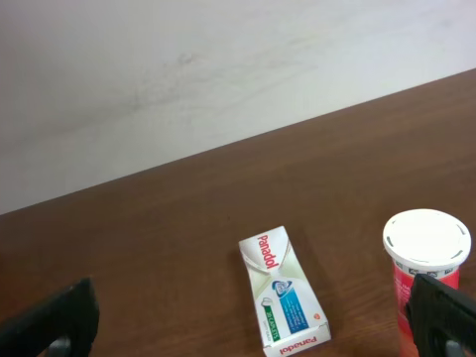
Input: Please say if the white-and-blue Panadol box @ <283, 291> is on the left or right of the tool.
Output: right
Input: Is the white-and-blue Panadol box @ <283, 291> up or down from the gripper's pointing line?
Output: down
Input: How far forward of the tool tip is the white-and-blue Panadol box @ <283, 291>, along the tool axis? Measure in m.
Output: 0.13
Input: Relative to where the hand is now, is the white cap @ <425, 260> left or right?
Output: right
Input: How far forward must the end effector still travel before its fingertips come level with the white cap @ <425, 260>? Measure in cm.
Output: 3
